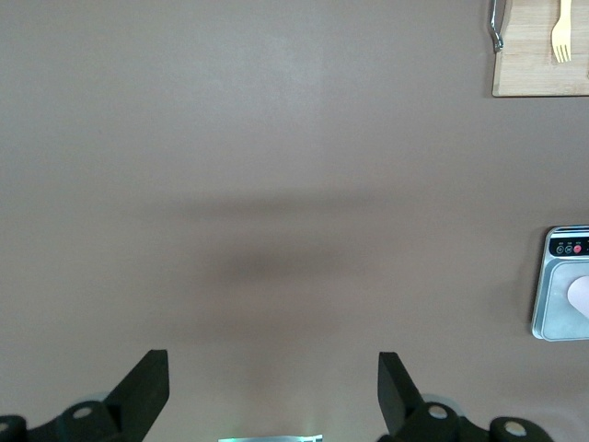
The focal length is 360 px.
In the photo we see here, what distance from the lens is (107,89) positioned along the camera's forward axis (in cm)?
48.8

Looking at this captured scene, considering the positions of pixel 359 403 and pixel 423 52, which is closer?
pixel 423 52

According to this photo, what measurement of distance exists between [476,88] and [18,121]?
65.1 cm

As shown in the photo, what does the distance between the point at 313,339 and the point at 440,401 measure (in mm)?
277

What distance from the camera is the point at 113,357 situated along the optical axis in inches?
23.42

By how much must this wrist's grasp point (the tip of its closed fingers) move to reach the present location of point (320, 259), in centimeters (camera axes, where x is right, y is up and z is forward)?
(4.7, 0.8, 40.6)

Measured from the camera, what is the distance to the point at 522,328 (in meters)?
0.625

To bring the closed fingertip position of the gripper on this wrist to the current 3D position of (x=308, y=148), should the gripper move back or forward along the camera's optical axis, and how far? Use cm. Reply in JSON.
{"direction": "forward", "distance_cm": 36.1}

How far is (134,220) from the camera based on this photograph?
1.762ft

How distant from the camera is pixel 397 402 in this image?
0.120 m

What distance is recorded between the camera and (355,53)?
0.495 m

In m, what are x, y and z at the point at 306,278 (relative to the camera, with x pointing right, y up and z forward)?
(0.014, -0.086, 0.577)

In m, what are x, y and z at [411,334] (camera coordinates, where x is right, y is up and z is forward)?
(0.198, -0.190, 0.615)

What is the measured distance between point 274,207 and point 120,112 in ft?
0.838

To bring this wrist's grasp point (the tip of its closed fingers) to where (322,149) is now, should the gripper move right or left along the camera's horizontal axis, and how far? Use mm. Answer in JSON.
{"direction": "right", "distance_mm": 47}

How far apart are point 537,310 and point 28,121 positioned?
837 mm

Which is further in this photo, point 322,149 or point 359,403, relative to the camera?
point 359,403

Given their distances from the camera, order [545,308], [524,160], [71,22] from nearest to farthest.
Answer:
[71,22], [524,160], [545,308]

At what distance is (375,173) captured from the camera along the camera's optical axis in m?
0.540

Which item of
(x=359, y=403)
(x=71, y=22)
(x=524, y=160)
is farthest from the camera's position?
(x=359, y=403)

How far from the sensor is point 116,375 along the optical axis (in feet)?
1.980

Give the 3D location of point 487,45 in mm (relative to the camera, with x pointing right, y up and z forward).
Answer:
(269, 254, 501)

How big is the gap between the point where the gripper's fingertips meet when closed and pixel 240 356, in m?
0.480

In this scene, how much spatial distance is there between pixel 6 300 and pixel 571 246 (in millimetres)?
903

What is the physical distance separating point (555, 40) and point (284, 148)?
41.3 cm

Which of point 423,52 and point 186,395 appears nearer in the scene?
point 423,52

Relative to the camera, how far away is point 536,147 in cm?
54.4
